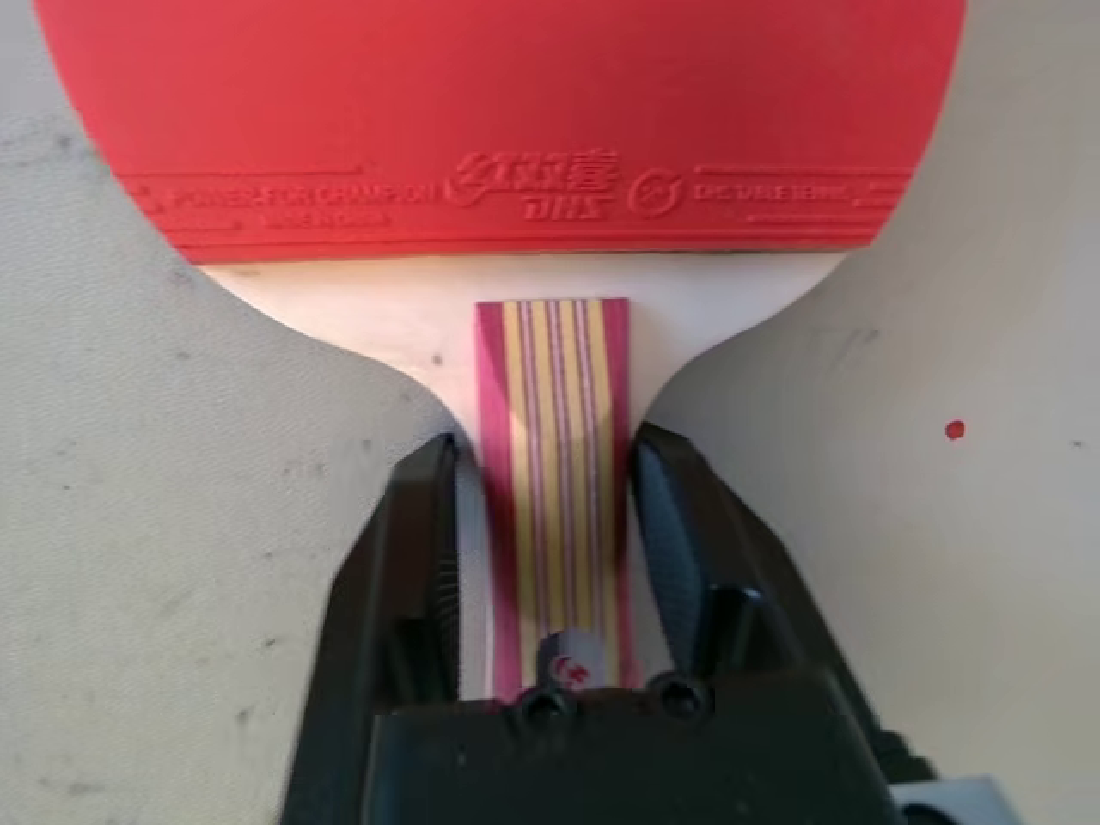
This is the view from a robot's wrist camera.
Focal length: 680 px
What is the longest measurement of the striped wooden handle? It comes to about 57 mm.
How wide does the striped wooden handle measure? Probably around 24 mm.
